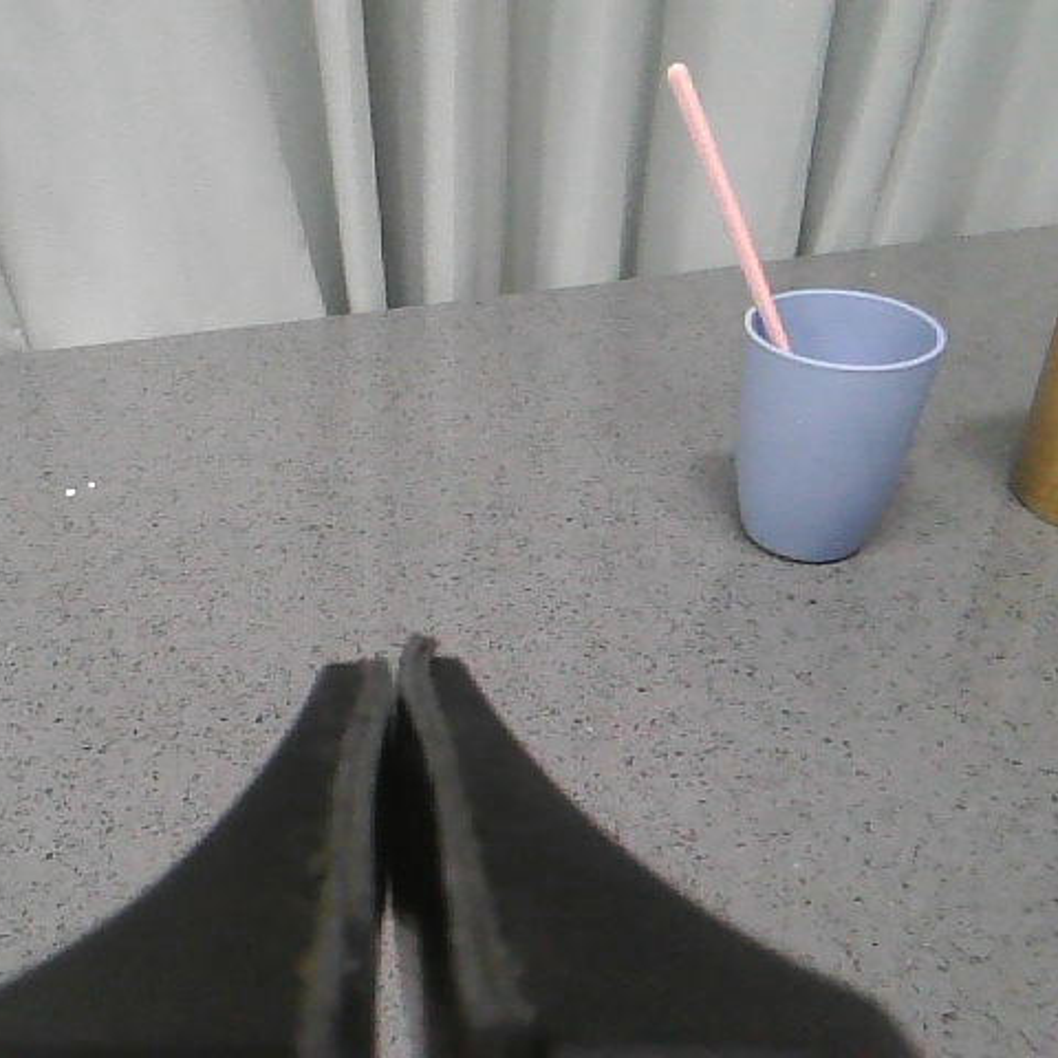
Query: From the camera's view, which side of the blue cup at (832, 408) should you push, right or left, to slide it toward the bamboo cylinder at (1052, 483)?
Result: left
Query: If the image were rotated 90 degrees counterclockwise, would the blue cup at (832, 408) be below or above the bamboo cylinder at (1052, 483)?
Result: below
